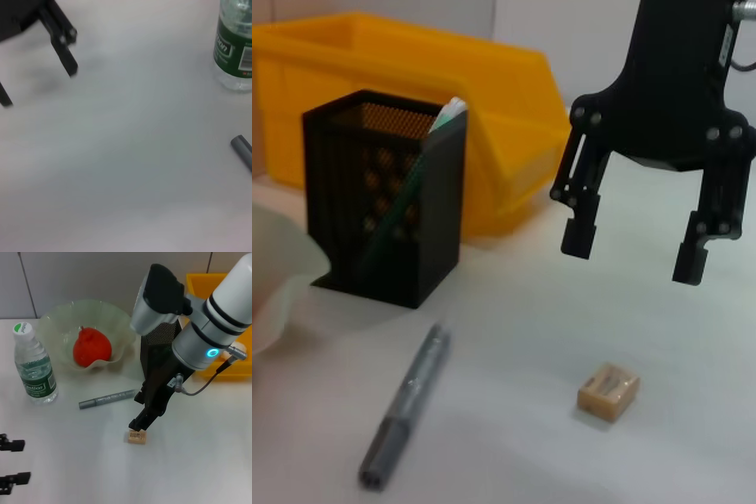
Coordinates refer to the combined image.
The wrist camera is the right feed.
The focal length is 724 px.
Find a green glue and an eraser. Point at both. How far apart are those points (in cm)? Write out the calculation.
Green glue: at (452, 111), depth: about 44.2 cm
Eraser: at (607, 391), depth: about 37.4 cm
Offset in the image plane: about 18.2 cm
Depth offset = 44.2 - 37.4 = 6.8 cm
Distance = sqrt(offset in the image plane^2 + depth offset^2) = sqrt(18.2^2 + 6.8^2) = 19.4 cm
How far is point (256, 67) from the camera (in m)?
0.544
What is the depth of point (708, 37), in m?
0.294
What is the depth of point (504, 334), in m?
0.432
